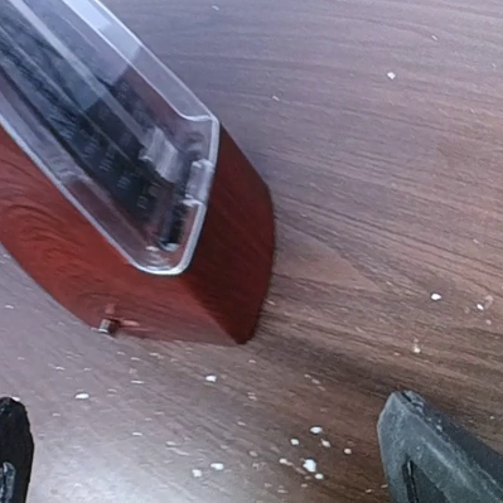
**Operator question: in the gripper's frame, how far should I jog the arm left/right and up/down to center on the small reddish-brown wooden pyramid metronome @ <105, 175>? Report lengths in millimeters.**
To center the small reddish-brown wooden pyramid metronome @ <105, 175> on the tool axis, the gripper moves 34mm to the left and 36mm up.

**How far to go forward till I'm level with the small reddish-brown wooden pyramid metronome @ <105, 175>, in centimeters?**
It's 7.3cm.

